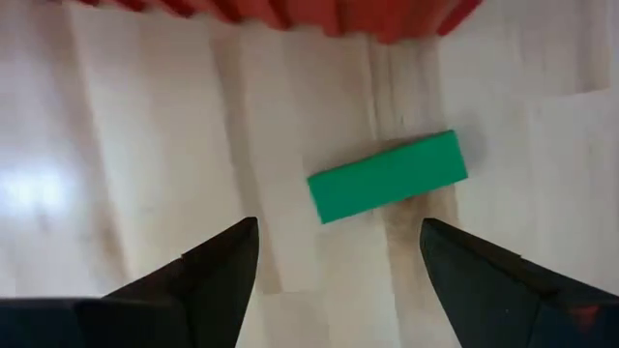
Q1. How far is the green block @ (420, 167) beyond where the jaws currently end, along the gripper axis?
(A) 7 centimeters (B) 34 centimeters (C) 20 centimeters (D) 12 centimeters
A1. A

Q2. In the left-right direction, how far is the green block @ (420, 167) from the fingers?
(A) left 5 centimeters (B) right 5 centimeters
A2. B

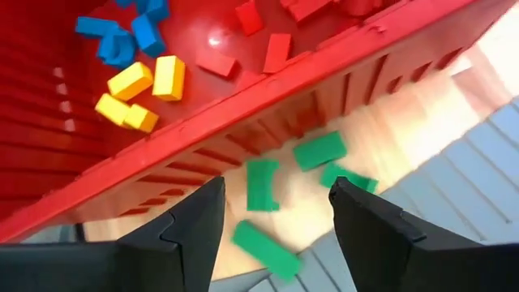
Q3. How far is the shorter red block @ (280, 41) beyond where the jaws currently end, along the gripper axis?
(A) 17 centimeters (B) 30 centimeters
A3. B

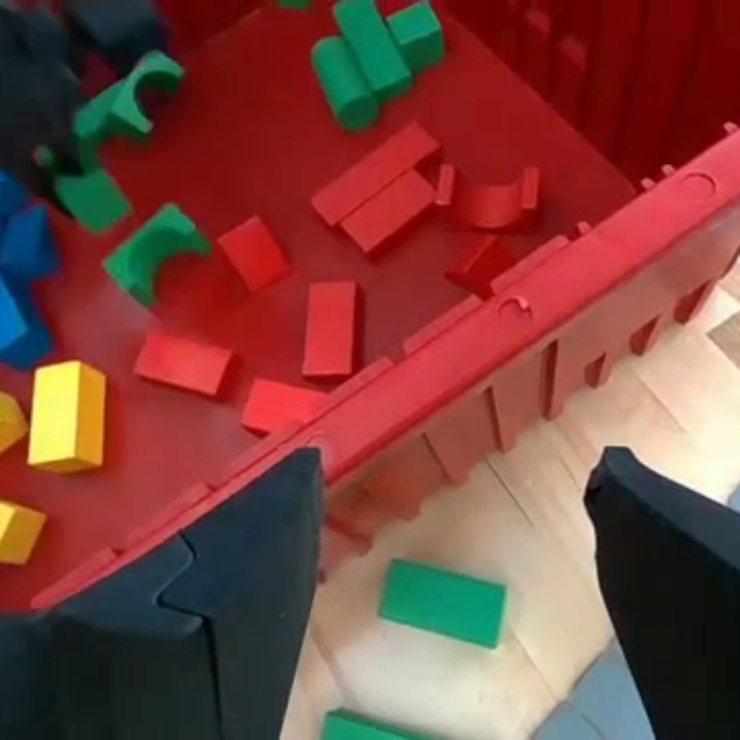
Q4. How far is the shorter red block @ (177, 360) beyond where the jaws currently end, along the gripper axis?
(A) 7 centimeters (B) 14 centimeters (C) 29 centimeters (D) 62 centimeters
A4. C

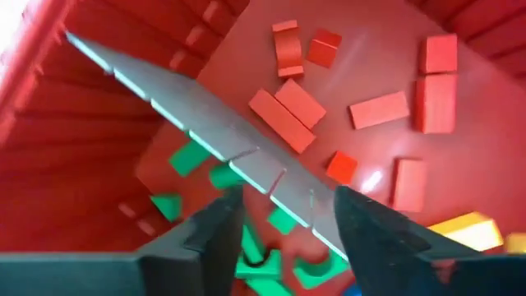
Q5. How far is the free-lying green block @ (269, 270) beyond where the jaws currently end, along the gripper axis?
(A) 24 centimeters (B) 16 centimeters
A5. B

